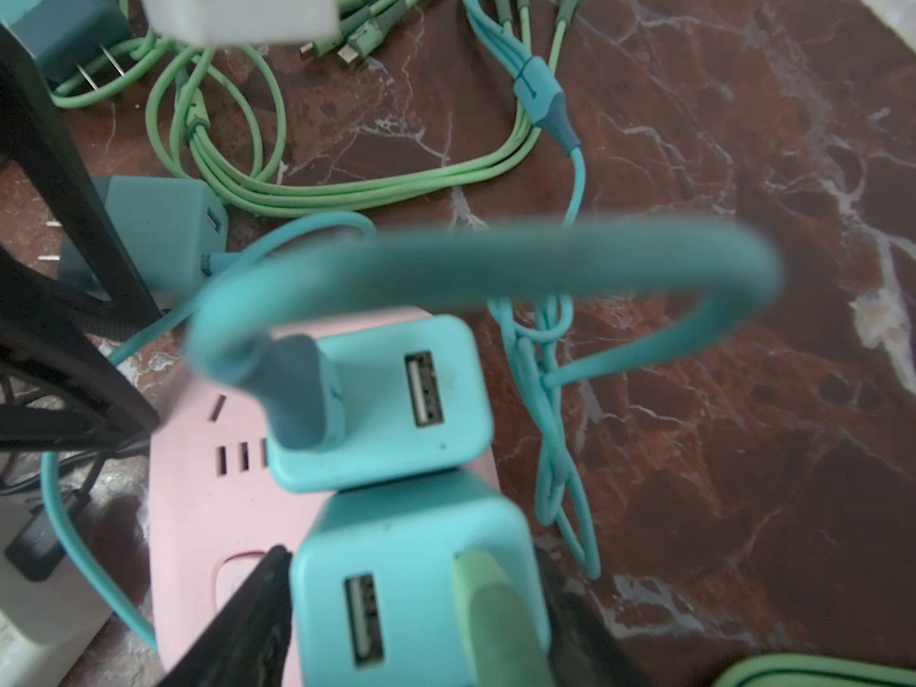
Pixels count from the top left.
A curtain drawn across the picture starting from the left side would cover which first, the pink rounded power strip at column 221, row 513 or the plug at column 385, row 542? Format: JSON
=> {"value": "the pink rounded power strip"}
Going by the picture, should the pink rounded power strip at column 221, row 513 be shifted left or right to make it less off-centre? Format: JSON
=> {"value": "right"}
If this scene were split into depth-ordered layers for compositing, would the layer for the plug at column 385, row 542 sit above the layer for the pink rounded power strip at column 221, row 513? Format: JSON
=> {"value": "yes"}
